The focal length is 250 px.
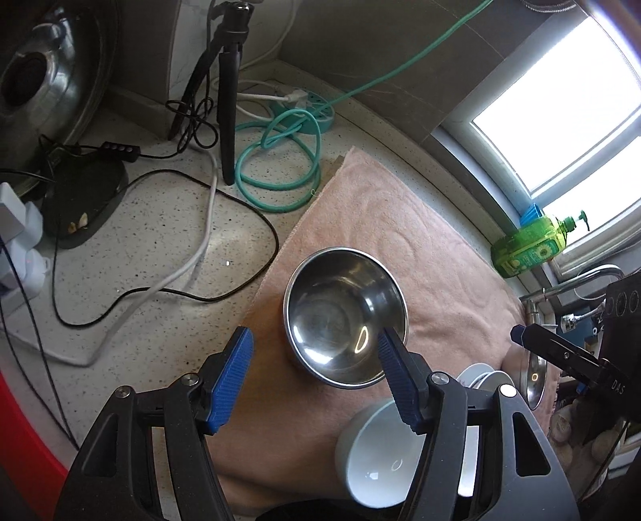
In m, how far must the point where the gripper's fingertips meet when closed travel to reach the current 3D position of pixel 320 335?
0.084

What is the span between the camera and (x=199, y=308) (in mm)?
214

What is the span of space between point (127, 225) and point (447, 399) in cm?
30.0

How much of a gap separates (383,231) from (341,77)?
33.7 cm

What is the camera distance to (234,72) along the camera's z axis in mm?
170

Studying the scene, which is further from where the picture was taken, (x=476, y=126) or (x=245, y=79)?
(x=476, y=126)

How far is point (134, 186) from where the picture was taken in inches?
8.77

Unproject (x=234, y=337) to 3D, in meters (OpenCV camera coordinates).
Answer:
(-0.038, 0.033, 0.105)

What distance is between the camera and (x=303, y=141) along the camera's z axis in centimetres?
36.0

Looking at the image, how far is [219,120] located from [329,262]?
18.5 cm

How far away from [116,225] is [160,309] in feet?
0.367

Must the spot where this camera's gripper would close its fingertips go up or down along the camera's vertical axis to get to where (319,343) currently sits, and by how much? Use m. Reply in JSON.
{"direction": "down", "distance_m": 0.033}

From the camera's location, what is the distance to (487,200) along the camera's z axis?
0.454 meters

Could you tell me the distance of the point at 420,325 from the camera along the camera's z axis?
0.274 metres

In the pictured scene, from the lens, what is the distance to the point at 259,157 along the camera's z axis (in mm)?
312

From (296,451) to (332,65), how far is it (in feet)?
1.938

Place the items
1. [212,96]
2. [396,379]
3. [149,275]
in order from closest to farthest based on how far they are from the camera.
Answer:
[396,379] → [149,275] → [212,96]

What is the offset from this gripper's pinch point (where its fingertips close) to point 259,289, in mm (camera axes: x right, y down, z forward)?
(-48, -15, 75)

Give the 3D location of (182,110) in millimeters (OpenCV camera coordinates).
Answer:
(-153, -177, 207)

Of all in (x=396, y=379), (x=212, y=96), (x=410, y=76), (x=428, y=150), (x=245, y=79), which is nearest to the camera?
(x=396, y=379)

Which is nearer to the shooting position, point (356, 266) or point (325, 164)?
point (356, 266)

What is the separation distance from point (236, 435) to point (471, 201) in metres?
0.593

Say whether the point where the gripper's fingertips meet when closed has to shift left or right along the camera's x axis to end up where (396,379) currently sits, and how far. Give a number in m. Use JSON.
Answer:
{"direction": "right", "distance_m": 0.032}

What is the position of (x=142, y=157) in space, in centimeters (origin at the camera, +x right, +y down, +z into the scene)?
(-22.6, -14.0, 23.7)

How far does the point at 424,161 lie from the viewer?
17.64 inches

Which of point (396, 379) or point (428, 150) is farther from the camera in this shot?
point (428, 150)

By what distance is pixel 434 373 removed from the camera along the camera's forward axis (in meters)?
0.075
